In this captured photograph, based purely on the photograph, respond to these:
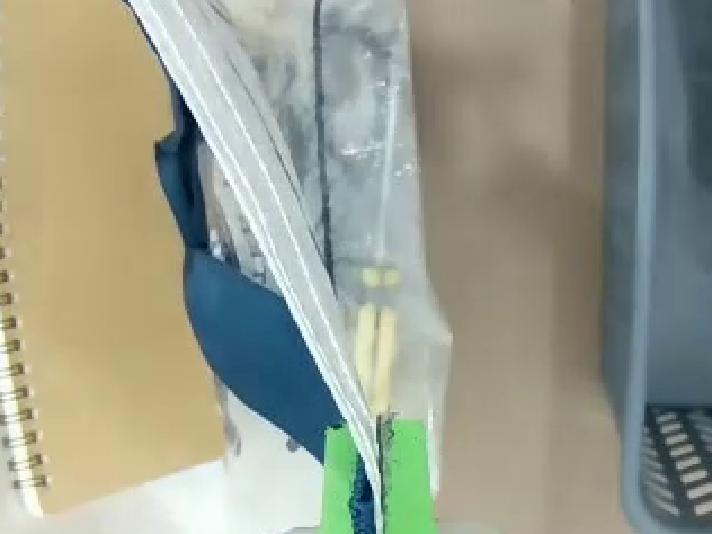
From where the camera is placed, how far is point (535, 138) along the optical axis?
1.137 feet

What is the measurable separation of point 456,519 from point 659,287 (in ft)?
0.472

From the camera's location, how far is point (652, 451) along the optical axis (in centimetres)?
29.7

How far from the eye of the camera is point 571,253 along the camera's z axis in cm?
35.0

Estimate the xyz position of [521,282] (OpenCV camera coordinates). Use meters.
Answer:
(0.073, 0.007, 0.355)

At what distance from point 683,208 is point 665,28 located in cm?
8.0

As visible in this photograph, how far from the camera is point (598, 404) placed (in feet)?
1.169

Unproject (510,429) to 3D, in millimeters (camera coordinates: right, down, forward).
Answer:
(70, 74, 364)

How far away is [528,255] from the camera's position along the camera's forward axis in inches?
13.91

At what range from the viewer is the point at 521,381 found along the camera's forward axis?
1.182 feet

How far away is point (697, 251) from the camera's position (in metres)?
0.341

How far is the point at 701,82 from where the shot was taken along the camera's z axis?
0.331 m

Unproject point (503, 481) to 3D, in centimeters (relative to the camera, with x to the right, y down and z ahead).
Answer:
(6.8, 10.0, 36.7)

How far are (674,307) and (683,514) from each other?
12.8cm

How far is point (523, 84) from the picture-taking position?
34.5cm
